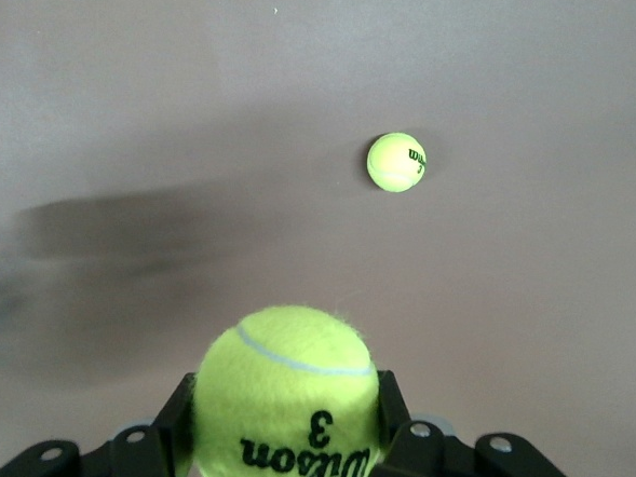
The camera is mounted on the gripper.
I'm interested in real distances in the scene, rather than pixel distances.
Tell me how far it is between the spot at column 432, row 185 and the spot at column 127, row 323. Use a full sentence.
The vector from the spot at column 432, row 185 to the spot at column 127, row 323 has a length of 46.3 cm.
Tell me how far it is between the ball seen at column 288, row 397 and the spot at column 505, row 108. Use a full sentence.
The vector from the ball seen at column 288, row 397 to the spot at column 505, row 108 has a length of 50.0 cm.
Tell me how far it is between the spot at column 152, row 132 and the spot at column 530, row 235. Use a full sentence.
The vector from the spot at column 152, row 132 to the spot at column 530, row 235 has a length of 50.9 cm.
Tell me how far it is between the spot at column 492, row 375 and the spot at column 29, row 49. Use a full sentence.
The vector from the spot at column 492, row 375 to the spot at column 29, row 49 has a length of 75.8 cm.
How far away does the spot at column 152, row 132 sit from the point where this was shot? Use a full sentence.
The distance from the camera to the spot at column 152, row 132 is 50.1 cm.
In this picture, how far from the camera is the ball seen at column 288, row 397? Use a full sentence.
From the viewpoint of this photo, the ball seen at column 288, row 397 is 11.5 cm away.
From this vantage point, how far off is the spot at column 127, row 323? Use a full sentence.
As far as I can tell, the spot at column 127, row 323 is 59.4 cm from the camera.
